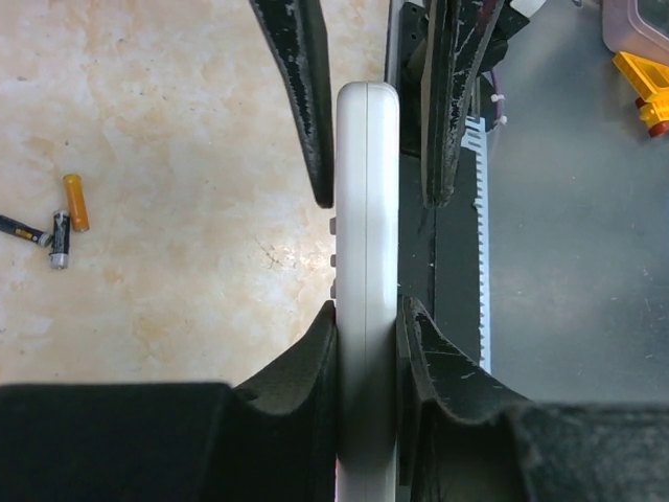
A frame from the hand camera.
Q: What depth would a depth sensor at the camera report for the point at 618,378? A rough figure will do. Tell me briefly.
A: It's roughly 48 cm from the lens.
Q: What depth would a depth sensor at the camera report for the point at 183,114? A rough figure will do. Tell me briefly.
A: It's roughly 40 cm from the lens.
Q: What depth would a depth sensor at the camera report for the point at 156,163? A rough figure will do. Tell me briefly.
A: It's roughly 38 cm from the lens.
